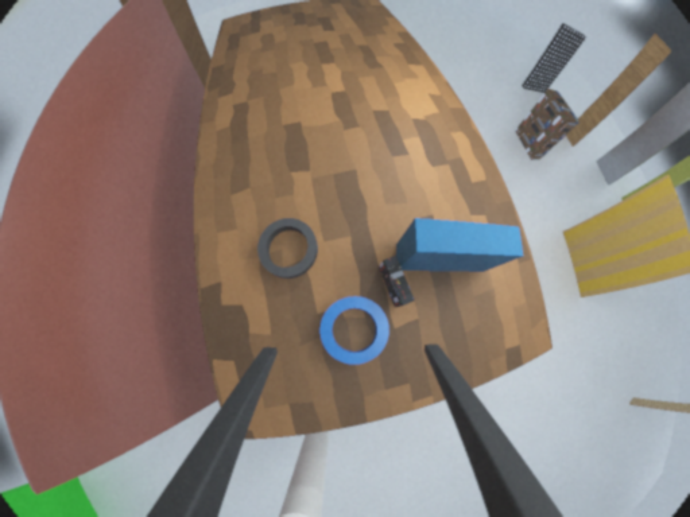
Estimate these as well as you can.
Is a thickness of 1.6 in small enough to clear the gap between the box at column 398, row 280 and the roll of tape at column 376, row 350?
no
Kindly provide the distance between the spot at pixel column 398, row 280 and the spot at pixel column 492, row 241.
6.3 in
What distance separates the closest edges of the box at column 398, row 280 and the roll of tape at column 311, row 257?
4.4 in
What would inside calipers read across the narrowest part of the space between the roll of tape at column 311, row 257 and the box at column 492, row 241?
5.7 in
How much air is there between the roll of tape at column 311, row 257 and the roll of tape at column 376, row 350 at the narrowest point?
3.0 in
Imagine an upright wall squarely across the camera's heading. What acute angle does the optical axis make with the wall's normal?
77°
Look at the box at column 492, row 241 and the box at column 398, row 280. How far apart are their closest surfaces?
0.3 in
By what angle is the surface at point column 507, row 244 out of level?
0°
